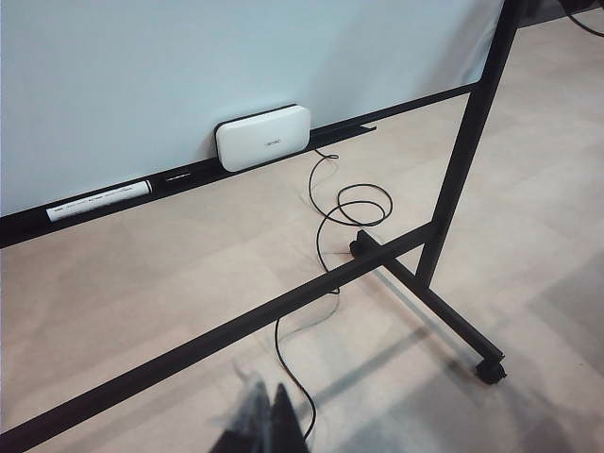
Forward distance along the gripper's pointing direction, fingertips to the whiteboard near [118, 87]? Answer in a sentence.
Only counting the approach direction, the whiteboard near [118, 87] is forward of the fingertip plane by 38 centimeters.

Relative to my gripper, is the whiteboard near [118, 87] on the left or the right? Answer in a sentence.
To bring the tool in line with the whiteboard near [118, 87], nudge it left.

